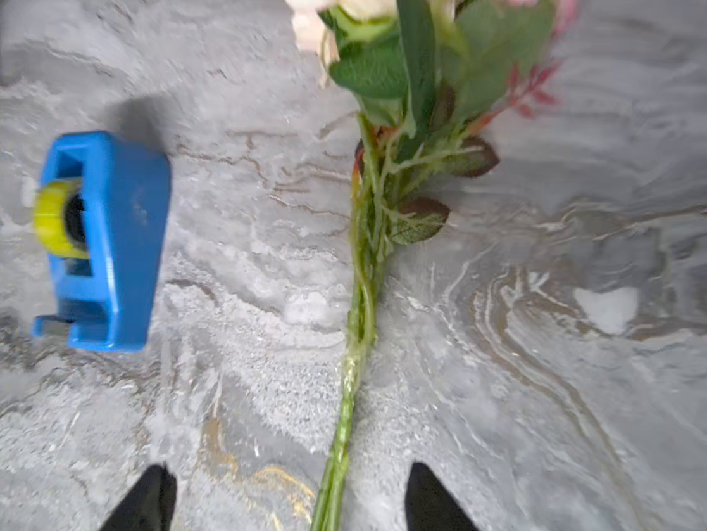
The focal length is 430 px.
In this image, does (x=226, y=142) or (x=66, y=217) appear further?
(x=226, y=142)

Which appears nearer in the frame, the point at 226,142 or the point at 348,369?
the point at 348,369

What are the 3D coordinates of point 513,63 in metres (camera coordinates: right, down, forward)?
(0.068, -0.082, 0.195)

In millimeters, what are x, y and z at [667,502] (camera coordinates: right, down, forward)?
(114, 81, 181)

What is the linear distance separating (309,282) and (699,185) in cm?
16.7

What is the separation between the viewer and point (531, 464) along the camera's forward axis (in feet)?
0.628

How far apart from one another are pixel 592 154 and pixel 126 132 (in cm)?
26.8

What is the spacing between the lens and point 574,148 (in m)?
0.202

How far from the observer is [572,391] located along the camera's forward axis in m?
0.191

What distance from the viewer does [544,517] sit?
18.8 cm

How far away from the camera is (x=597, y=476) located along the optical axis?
0.186m

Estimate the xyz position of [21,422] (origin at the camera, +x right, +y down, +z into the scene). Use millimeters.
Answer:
(-227, 101, 263)

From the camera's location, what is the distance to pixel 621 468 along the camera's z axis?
0.185 m

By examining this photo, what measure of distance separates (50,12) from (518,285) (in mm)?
385

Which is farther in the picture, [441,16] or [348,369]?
[348,369]

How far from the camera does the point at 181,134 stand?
256 millimetres

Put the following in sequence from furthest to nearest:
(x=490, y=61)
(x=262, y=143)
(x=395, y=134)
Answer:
(x=262, y=143) → (x=490, y=61) → (x=395, y=134)

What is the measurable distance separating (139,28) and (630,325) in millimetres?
327

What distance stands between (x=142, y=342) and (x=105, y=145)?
0.355 feet

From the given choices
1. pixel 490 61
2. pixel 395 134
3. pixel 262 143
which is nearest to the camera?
pixel 395 134

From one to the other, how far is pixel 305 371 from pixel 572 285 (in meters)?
0.126

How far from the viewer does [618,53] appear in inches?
7.95

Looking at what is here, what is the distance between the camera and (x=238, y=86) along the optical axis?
0.819 ft
